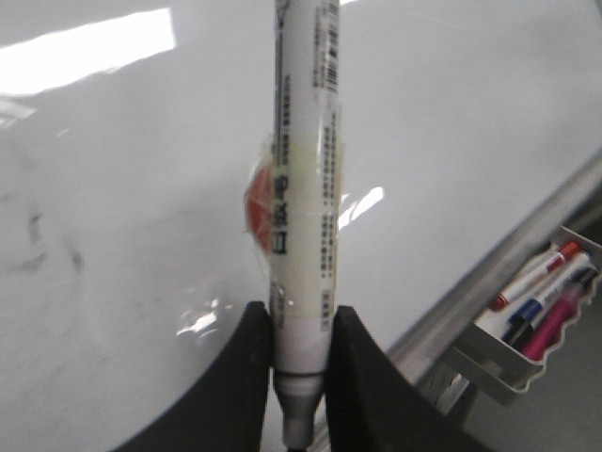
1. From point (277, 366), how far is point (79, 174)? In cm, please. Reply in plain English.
My estimate is 9.3cm.
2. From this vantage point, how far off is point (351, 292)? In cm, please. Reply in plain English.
Approximately 19.8cm.
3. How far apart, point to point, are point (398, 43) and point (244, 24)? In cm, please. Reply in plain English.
Straight line: 9.5cm.
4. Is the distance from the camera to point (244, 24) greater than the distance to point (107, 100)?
yes
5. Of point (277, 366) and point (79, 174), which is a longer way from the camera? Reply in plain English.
Point (79, 174) is further.
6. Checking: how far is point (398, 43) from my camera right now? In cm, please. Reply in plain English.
25.2cm from the camera.
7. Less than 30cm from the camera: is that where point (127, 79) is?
yes
